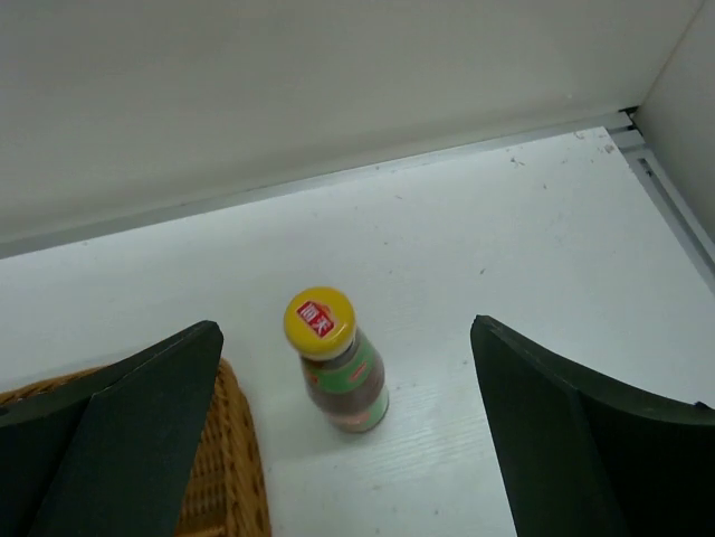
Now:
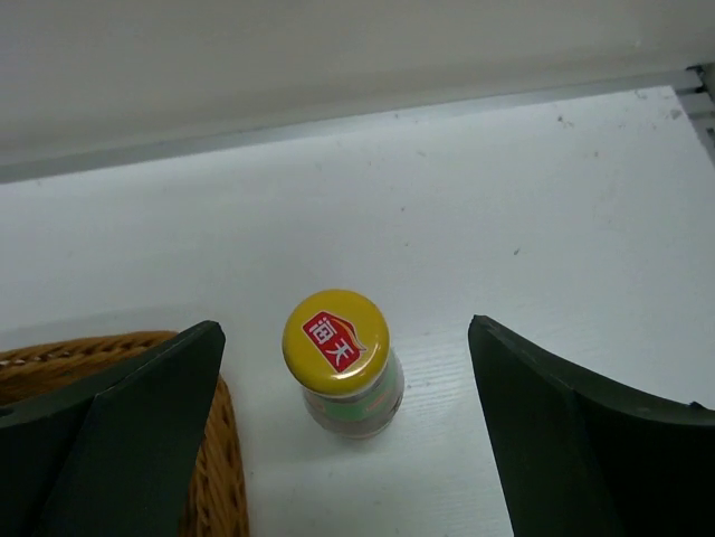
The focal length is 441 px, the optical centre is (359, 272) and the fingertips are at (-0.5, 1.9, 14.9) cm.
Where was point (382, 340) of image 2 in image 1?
[350, 320]
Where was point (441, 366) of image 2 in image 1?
[425, 369]
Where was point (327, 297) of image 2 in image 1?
[312, 292]
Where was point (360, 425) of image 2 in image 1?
[348, 401]
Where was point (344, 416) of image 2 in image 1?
[333, 387]
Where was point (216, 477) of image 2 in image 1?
[241, 462]
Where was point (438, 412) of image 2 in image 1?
[424, 408]
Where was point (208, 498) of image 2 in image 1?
[235, 478]
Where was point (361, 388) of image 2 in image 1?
[338, 350]
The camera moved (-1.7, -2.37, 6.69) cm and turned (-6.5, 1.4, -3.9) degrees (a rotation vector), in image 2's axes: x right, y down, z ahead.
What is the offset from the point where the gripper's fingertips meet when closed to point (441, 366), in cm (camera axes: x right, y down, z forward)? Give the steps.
Same point in image 1: (425, 369)
Lens distortion: small
With the camera's turn undone = (425, 369) rotated by (6.5, -1.4, 3.9) degrees = (408, 321)
Parallax in y = 321 − 366 = -45 px
Pixels from centre = 321 − 272 = 49 px
Depth = (focal length × move down − pixels from centre × move ahead) ÷ parallax = (441 × (-2.37) − 49 × 6.69) ÷ (-45) = (-1045.17 − 327.81) ÷ (-45) = -1372.98 ÷ (-45) = 30.5 cm
Right of the camera = (x − centre x) × depth ÷ focal length = (441 − 359) × 30.5 ÷ 441 = 5.7 cm
Down from the camera = (y − centre y) × depth ÷ focal length = (366 − 272) × 30.5 ÷ 441 = 6.5 cm
From the fingertips = (right, down, depth) − fingertips = (5.7, 6.5, 30.5) − (-0.5, 1.9, 14.9) = (6.2, 4.6, 15.6) cm
Would the fingertips close on that exact spot? no
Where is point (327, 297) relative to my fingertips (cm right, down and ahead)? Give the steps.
Same point in image 1: (312, 292)
Lens distortion: small
With the camera's turn undone = (312, 292) rotated by (6.5, -1.4, 3.9) degrees = (301, 238)
Parallax in y = 238 − 297 = -59 px
Pixels from centre = 238 − 272 = -34 px
Depth = (focal length × move down − pixels from centre × move ahead) ÷ parallax = (441 × (-2.37) − (-34) × 6.69) ÷ (-59) = (-1045.17 − (-227.46)) ÷ (-59) = -817.71 ÷ (-59) = 13.9 cm
Right of the camera = (x − centre x) × depth ÷ focal length = (327 − 359) × 13.9 ÷ 441 = -1.0 cm
Down from the camera = (y − centre y) × depth ÷ focal length = (297 − 272) × 13.9 ÷ 441 = 0.8 cm
From the fingertips = (right, down, depth) − fingertips = (-1.0, 0.8, 13.9) − (-0.5, 1.9, 14.9) = (-0.5, -1.1, -1.0) cm
Would the fingertips close on that exact spot? maybe
